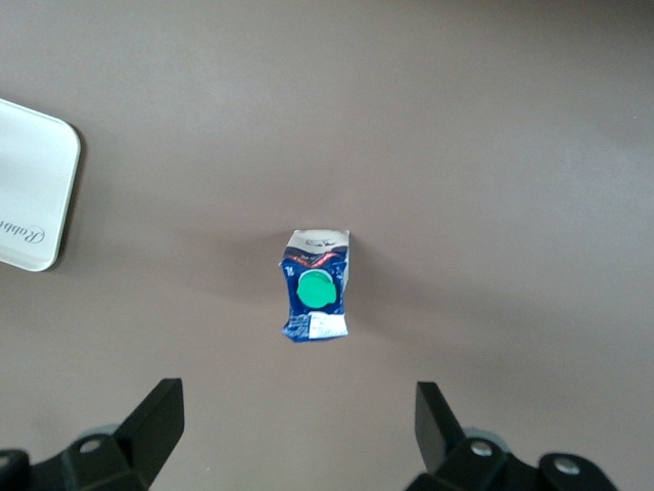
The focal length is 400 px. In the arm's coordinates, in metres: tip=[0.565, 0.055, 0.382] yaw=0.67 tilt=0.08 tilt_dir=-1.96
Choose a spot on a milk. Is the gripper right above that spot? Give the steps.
Milk: pixel (318, 287)
Where the gripper would land: (329, 282)
Gap right in the picture: about -0.009 m
Gap up in the picture: about -0.005 m
Picture right, in the arm's axes = (cos(yaw), sin(yaw)) = (cos(0.67), sin(0.67)) = (0.784, 0.621)
Picture up, in the arm's axes = (-sin(yaw), cos(yaw)) = (-0.621, 0.784)
Move = gap right * picture right + gap up * picture up = -0.009 * (0.784, 0.621) + (-0.005) * (-0.621, 0.784) = (-0.004, -0.010) m
Goal = tip + move = (0.565, 0.055) + (-0.004, -0.010) = (0.561, 0.045) m
Length of the move = sqrt((-0.004)^2 + (-0.010)^2) = 0.011 m
Lined up (within 0.02 m)? 0.011 < 0.02, so yes
